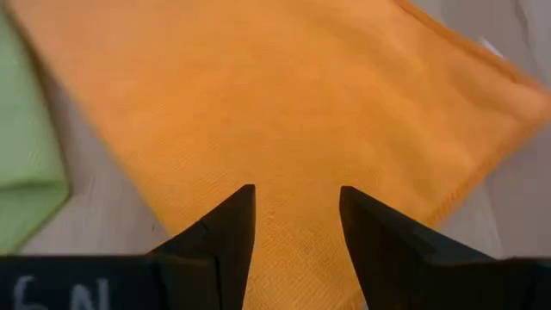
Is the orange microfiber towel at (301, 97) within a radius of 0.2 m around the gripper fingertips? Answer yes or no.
Yes

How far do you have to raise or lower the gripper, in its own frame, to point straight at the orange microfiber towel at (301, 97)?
Up 3.0 cm

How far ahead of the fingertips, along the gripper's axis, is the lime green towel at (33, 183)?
3.5 cm

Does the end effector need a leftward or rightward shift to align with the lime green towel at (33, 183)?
Left

